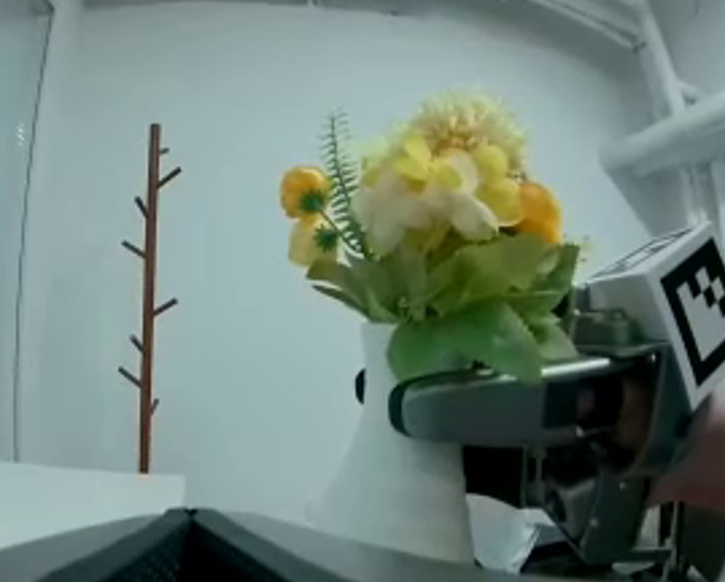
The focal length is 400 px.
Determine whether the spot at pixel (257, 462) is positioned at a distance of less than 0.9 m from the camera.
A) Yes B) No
B
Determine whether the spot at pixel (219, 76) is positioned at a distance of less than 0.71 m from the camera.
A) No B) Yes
A
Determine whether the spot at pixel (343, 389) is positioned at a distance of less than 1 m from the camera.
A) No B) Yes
A
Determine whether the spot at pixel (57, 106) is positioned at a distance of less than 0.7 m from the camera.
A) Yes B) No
B
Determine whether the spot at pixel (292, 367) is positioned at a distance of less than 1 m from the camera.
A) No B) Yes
A
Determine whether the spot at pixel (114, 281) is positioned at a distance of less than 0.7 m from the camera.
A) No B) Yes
A
